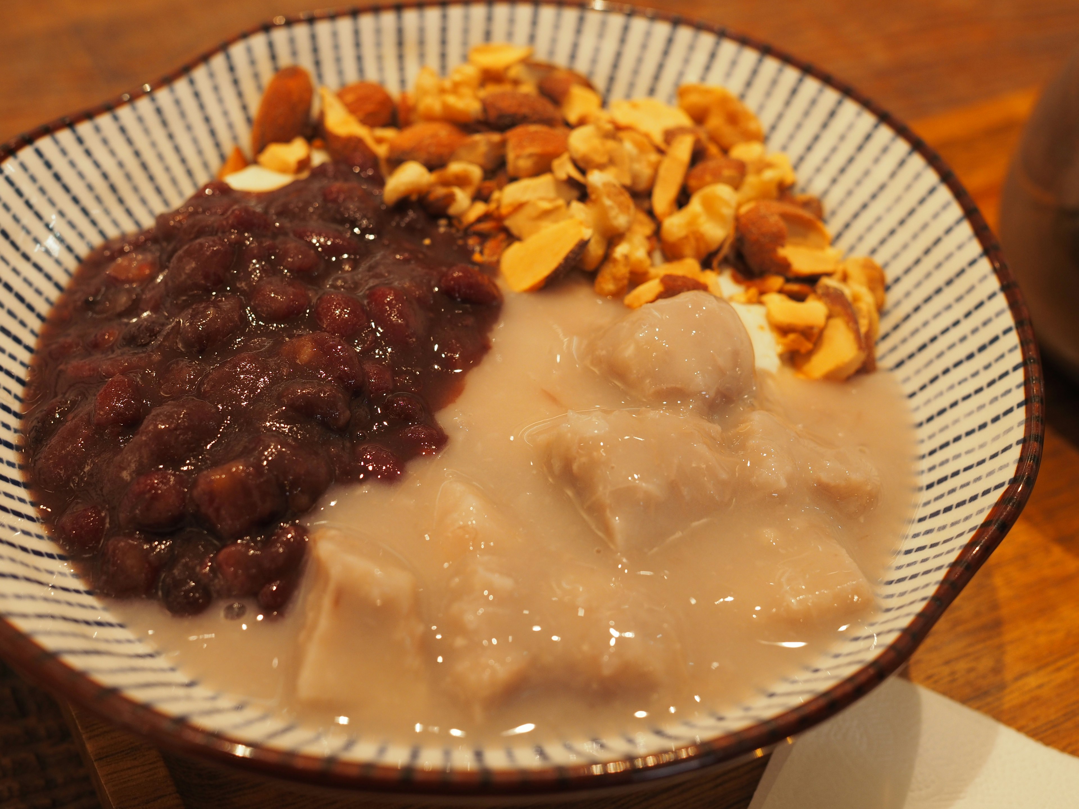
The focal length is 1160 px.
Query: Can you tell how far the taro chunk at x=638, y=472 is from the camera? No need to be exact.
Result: 164 millimeters.
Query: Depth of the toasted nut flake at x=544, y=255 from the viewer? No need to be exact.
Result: Around 199 millimeters.
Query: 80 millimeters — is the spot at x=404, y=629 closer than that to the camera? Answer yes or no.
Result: no
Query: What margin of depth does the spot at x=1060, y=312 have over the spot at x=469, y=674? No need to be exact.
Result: Looks like 56 millimeters.
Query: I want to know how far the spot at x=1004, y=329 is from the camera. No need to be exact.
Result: 189 millimeters, roughly.
